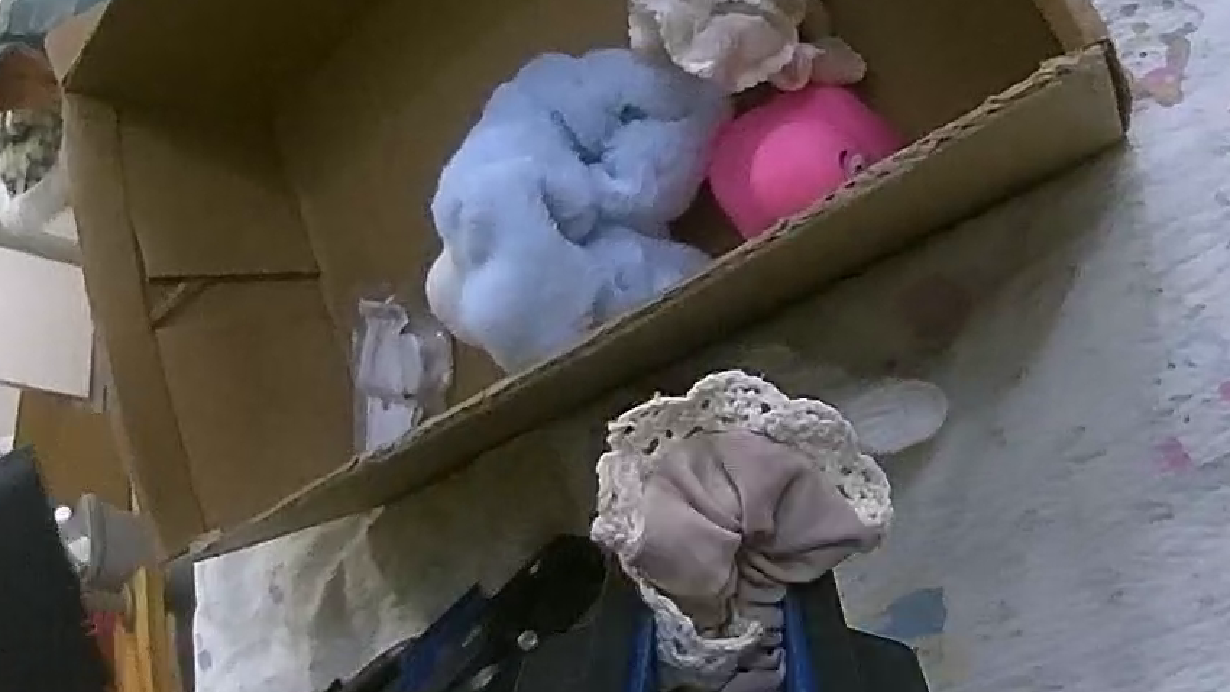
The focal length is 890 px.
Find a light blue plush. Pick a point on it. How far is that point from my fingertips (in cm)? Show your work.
Where the fingertips would meet: pixel (729, 588), depth ≈ 12.9 cm
Light blue plush: pixel (554, 204), depth ≈ 20.2 cm
Ahead = object depth − fingertip depth = 20.2 − 12.9 = 7.3 cm
Right of the fingertips ≈ -4.0 cm
Down from the fingertips ≈ -6.8 cm
Total distance = √(ahead² + right² + down²) = √(7.3² + (-4.0)² + (-6.8)²) = 10.7 cm
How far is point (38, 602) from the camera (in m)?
0.095
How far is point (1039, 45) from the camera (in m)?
0.194
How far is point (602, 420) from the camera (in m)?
0.241
